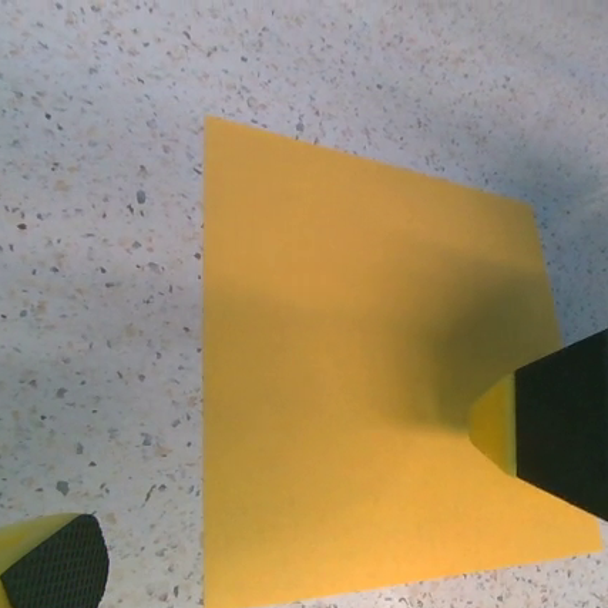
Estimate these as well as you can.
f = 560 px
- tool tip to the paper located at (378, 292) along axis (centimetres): 16.1
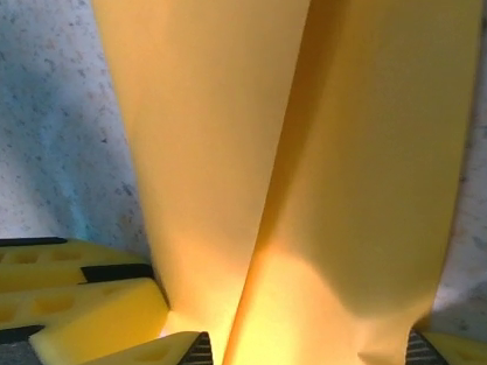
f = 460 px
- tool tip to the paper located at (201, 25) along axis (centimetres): 3.0
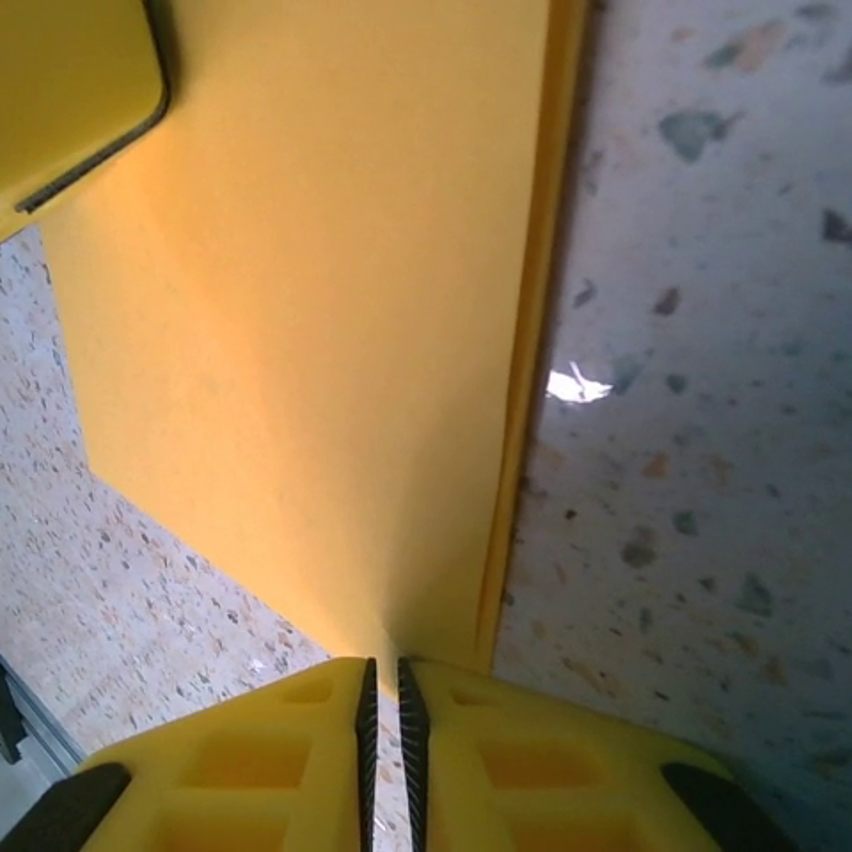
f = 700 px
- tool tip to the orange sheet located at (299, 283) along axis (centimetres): 0.8
